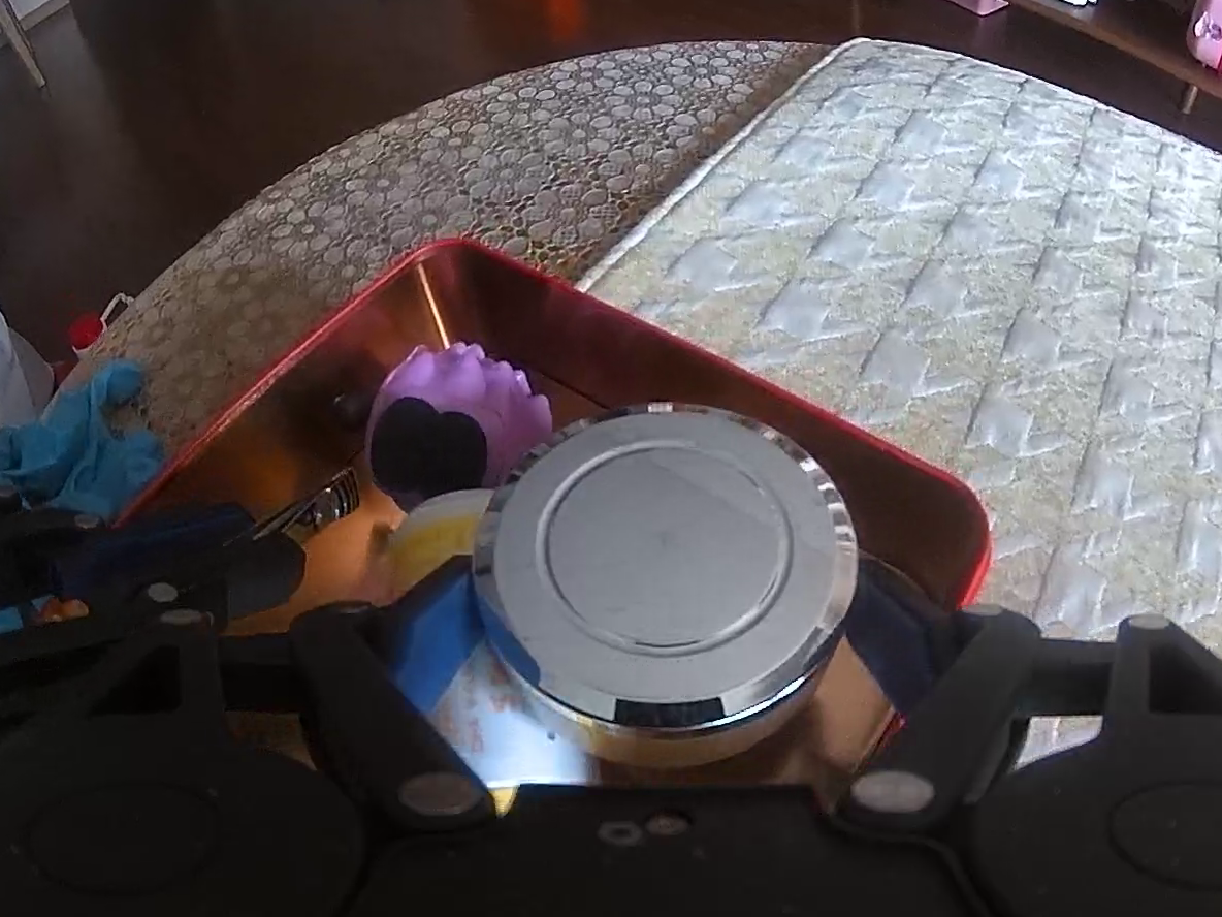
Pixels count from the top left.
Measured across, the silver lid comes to 5.7 cm.
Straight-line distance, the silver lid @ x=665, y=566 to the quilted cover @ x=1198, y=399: 25.5 cm.
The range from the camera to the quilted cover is 25.3 cm.
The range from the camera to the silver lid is 11.0 cm.
